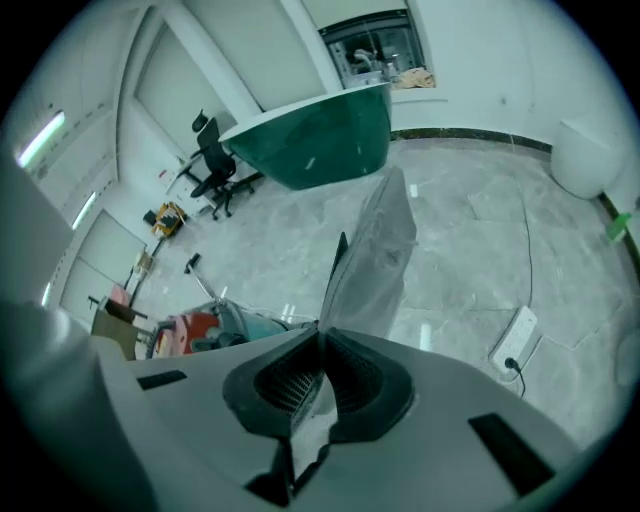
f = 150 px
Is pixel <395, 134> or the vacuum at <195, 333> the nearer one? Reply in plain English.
That would be the vacuum at <195, 333>.
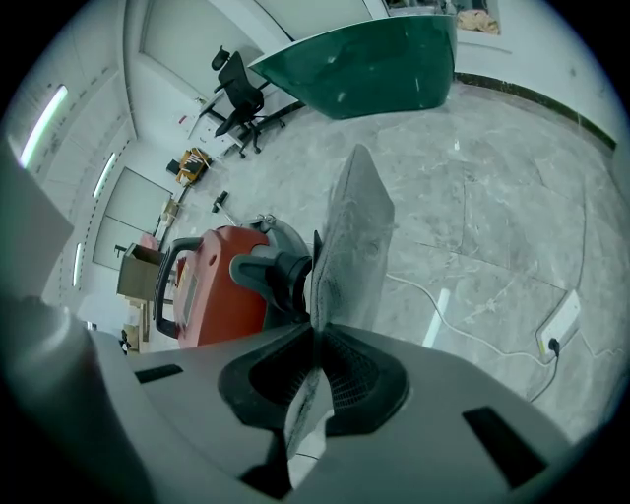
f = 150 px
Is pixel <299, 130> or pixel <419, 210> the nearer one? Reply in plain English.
That would be pixel <419, 210>.
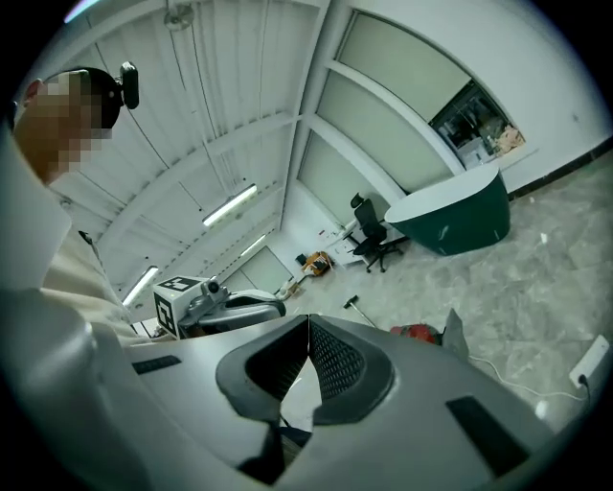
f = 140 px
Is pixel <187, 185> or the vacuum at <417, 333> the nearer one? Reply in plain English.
That would be the vacuum at <417, 333>.
